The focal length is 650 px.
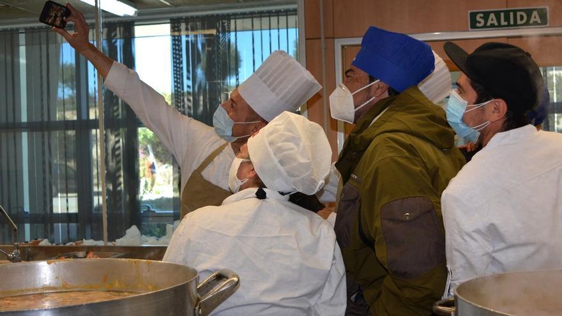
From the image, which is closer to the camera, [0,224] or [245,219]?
[245,219]

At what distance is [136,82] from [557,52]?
2.31 m

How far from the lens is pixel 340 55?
143 inches

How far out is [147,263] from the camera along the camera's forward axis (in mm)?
1272

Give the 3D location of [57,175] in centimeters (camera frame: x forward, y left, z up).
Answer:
(363, 125, -10)

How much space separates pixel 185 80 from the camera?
3.59 m

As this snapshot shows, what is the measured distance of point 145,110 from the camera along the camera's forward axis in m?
2.55

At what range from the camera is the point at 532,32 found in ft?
11.5

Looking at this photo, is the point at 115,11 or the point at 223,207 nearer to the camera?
the point at 223,207

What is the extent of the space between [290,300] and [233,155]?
96cm

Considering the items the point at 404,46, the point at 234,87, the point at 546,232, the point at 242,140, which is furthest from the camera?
the point at 234,87

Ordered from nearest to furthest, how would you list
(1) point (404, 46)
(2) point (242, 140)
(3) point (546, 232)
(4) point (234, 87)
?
1. (3) point (546, 232)
2. (1) point (404, 46)
3. (2) point (242, 140)
4. (4) point (234, 87)

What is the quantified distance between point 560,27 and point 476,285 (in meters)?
2.85

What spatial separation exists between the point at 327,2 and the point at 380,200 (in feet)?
7.00

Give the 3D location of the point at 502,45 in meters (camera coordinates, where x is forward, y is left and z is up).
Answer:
(1.68, -0.57, 0.29)

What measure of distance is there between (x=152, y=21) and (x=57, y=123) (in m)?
0.78

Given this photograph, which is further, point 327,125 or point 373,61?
point 327,125

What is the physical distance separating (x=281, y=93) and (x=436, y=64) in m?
0.62

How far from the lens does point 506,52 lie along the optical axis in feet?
5.35

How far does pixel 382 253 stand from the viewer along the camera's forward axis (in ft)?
5.68

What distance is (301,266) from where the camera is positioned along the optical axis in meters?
1.67

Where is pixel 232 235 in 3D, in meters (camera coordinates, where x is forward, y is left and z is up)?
(1.67, 0.12, -0.20)

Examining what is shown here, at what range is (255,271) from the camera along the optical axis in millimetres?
1638
